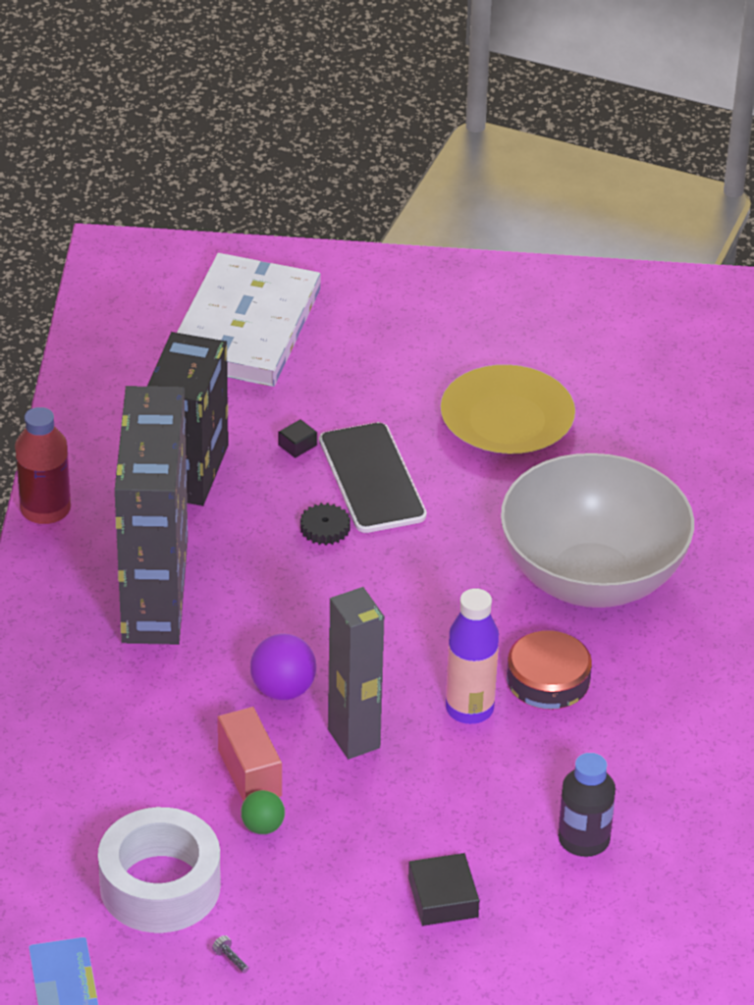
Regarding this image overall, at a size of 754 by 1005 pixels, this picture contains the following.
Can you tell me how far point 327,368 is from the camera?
3637 mm

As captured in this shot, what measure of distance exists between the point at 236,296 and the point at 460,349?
263mm

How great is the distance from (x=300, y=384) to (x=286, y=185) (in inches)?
64.99

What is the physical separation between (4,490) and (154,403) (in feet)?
4.768

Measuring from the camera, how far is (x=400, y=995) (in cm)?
298.7

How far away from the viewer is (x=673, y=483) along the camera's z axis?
3392mm

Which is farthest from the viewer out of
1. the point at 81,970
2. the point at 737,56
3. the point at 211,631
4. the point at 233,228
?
the point at 233,228

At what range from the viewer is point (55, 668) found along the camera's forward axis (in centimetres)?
328.5

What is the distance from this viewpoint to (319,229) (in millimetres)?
5139

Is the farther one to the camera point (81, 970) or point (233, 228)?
point (233, 228)

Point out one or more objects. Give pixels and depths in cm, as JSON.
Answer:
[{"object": "plate", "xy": [508, 408], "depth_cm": 358.6}, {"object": "bottle", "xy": [472, 660], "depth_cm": 317.8}]

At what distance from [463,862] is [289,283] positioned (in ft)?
2.914

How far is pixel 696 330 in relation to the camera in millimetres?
3699

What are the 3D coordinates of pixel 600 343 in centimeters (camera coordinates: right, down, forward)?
(25.3, -18.0, 367.8)

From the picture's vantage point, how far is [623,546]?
11.237ft

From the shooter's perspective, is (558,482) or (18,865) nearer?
(18,865)

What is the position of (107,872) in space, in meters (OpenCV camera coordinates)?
(-0.251, 0.346, 3.025)

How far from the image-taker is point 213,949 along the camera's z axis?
3009 millimetres
